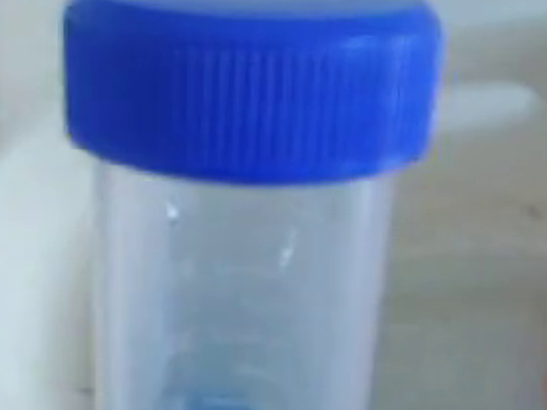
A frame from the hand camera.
What's the length of the vector from the blue cap located at [249, 74] to the point at [522, 351]?
23.3 cm
How far into the scene is the blue cap located at [249, 74], counting from the camera?
7.3 cm
Q: distance between the point at [516, 409] and the point at [52, 14]?
18.8 cm
Is the point at [239, 76] farther from the camera than the point at [390, 289], or is it the other way around?
the point at [390, 289]
Please tell me the depth of the point at [522, 351] as seen from the camera.
28.8 cm
Estimate depth: the point at [52, 14].
31.6 cm
Depth-wise, which is further back, the point at [144, 134] or the point at [516, 409]?
the point at [516, 409]
